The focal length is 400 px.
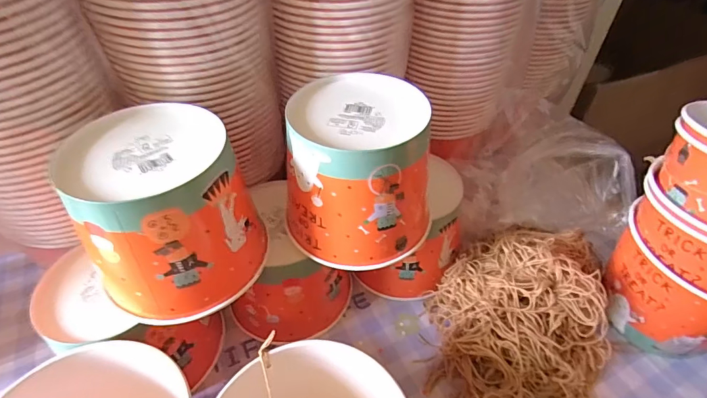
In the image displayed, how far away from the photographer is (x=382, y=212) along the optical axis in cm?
35.8

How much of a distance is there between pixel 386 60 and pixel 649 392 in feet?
1.55

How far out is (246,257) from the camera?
0.37m

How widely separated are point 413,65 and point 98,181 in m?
0.36

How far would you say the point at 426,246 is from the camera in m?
0.47

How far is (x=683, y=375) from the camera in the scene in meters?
0.46

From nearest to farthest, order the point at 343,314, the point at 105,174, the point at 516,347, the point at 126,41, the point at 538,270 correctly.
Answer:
1. the point at 105,174
2. the point at 126,41
3. the point at 516,347
4. the point at 538,270
5. the point at 343,314

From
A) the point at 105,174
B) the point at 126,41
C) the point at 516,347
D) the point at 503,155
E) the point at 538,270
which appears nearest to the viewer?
the point at 105,174

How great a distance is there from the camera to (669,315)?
1.399 feet

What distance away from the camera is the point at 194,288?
34.3 cm

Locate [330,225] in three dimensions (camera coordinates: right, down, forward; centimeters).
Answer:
(-2.2, 2.4, 37.1)

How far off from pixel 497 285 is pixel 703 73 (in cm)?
109.5

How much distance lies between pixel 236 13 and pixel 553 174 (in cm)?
45.6

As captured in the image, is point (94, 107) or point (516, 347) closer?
point (94, 107)

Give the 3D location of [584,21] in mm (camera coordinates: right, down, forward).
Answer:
(322, -247, 558)

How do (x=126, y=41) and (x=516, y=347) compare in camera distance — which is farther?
(x=516, y=347)

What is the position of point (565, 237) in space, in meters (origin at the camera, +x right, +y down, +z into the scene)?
(0.271, 0.049, 0.510)

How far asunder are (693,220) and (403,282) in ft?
0.98

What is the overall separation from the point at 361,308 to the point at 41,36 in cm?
42.6

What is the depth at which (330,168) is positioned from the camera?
331mm

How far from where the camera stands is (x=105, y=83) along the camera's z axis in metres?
0.37

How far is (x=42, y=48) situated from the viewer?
0.32 metres

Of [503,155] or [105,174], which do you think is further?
[503,155]
